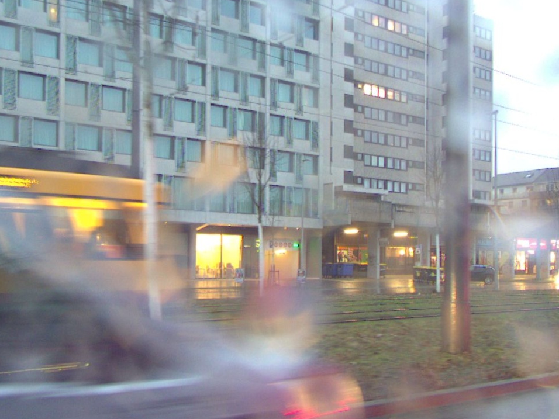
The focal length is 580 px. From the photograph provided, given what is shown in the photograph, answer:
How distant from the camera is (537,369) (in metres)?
7.50

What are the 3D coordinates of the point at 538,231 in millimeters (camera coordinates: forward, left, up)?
(75504, -30391, -2761)

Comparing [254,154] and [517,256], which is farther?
[517,256]

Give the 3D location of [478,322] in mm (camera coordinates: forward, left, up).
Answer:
(12376, -3942, -2218)

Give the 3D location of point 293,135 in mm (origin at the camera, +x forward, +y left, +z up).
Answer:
(49809, -993, 5959)

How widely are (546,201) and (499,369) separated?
95.6 ft

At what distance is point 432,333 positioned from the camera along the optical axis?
10.4m

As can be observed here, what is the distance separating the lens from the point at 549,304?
1739 centimetres

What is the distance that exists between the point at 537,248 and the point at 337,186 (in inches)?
1151

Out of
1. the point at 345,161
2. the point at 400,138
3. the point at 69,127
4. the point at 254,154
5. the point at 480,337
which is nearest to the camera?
the point at 480,337

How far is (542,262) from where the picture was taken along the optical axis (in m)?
74.6

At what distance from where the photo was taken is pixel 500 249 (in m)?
67.2

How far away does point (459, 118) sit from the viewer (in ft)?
29.3

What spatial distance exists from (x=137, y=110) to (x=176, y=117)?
1.35 ft

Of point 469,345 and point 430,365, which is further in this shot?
point 469,345

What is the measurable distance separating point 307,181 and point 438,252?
1659 inches

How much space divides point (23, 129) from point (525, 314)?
30992mm

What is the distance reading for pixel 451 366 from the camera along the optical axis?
7584 millimetres

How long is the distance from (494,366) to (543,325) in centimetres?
512

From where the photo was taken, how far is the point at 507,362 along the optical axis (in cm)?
782

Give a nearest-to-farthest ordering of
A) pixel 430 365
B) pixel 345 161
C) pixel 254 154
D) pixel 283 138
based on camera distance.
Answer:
pixel 430 365 < pixel 254 154 < pixel 283 138 < pixel 345 161

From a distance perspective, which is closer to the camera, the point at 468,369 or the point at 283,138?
the point at 468,369

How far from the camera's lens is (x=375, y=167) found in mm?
74130
